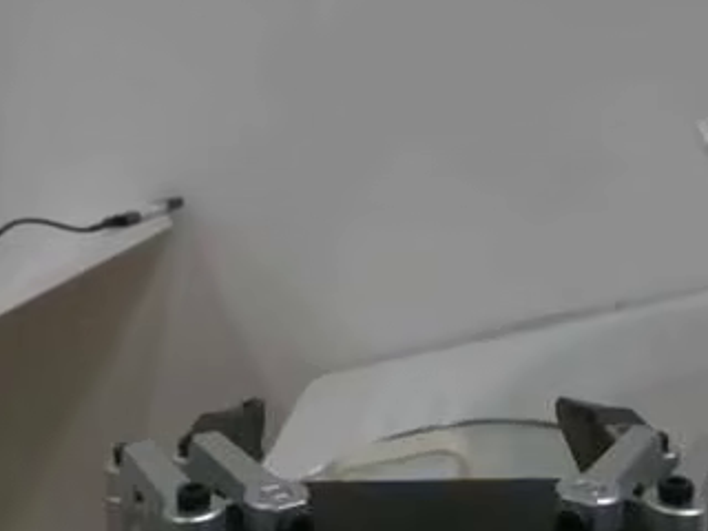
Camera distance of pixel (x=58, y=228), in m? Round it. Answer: 0.76 meters
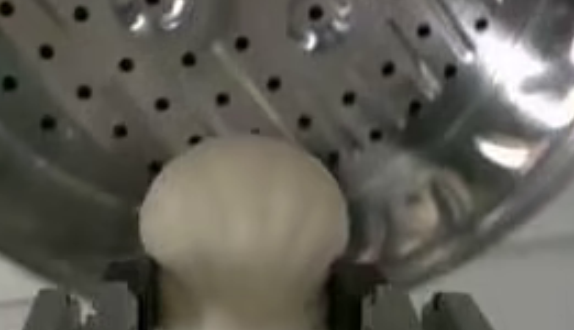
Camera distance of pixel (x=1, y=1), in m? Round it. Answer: 0.29 meters
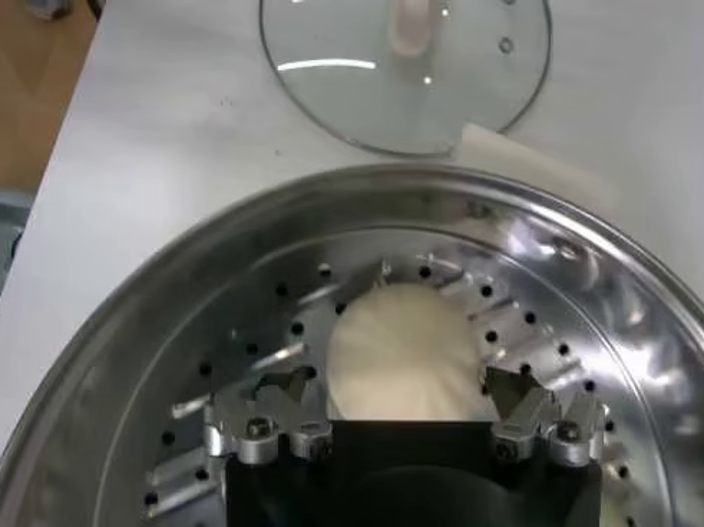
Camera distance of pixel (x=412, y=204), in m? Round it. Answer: 0.22 meters
